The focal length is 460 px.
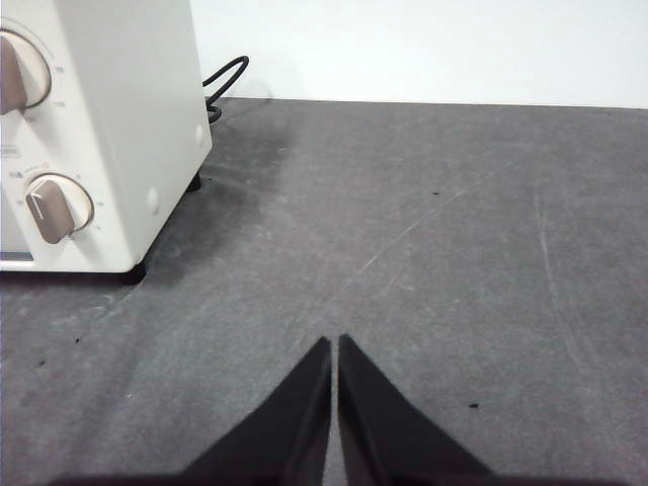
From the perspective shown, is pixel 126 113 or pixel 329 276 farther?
pixel 329 276

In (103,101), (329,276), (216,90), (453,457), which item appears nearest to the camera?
(453,457)

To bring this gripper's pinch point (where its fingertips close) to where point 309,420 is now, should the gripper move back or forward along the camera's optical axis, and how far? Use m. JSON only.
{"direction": "back", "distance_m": 0.042}

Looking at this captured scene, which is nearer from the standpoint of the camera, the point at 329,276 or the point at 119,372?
the point at 119,372

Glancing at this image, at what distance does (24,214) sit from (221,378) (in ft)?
0.496

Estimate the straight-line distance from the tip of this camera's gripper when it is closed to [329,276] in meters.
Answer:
0.214

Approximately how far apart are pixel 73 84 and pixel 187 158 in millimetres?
164

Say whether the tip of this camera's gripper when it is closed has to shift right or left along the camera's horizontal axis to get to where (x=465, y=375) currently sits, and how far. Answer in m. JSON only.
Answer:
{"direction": "right", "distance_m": 0.076}

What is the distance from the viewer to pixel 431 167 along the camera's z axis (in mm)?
497

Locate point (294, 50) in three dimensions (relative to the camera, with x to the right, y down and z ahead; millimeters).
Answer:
(-54, -272, 649)

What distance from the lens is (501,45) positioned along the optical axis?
24.78 inches

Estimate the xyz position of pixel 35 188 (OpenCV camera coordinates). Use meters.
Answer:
(-0.162, -0.029, 0.251)

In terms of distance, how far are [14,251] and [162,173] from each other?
0.105 metres

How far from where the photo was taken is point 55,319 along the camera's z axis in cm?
29.9

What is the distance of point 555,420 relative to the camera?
23.8cm

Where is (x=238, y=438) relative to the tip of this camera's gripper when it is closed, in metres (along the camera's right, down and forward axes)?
(-0.016, 0.002, -0.049)

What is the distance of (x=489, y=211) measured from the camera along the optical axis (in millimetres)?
419

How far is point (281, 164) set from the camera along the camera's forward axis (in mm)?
503

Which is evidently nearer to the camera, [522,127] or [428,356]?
[428,356]

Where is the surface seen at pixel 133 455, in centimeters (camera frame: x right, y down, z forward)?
(-9.6, 10.3, 22.2)

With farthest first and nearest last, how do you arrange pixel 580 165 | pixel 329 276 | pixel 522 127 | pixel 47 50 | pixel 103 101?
pixel 522 127, pixel 580 165, pixel 329 276, pixel 103 101, pixel 47 50

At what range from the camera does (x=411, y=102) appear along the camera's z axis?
2.242ft

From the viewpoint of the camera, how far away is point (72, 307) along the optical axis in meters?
0.308

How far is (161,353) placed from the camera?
10.85 inches

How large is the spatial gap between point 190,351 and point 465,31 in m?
0.561

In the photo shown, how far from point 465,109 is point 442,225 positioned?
334 millimetres

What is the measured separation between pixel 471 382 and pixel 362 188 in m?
0.241
